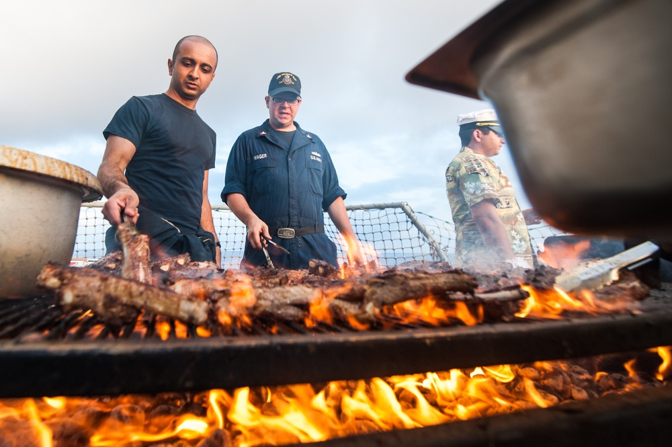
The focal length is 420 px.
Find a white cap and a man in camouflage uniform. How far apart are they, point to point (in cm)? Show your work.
White cap: pixel (480, 119), depth ≈ 244.7 cm
Man in camouflage uniform: pixel (486, 200), depth ≈ 218.6 cm
Offset in the image plane ≈ 48.3 cm
Depth offset = 244.7 − 218.6 = 26.1 cm
Distance = √(offset in the image plane² + depth offset²) = √(48.3² + 26.1²) = 54.9 cm
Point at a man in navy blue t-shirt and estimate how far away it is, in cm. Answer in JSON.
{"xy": [164, 160], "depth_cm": 195.1}
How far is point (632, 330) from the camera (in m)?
0.899
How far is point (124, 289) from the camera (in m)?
0.936
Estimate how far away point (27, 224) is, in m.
1.265
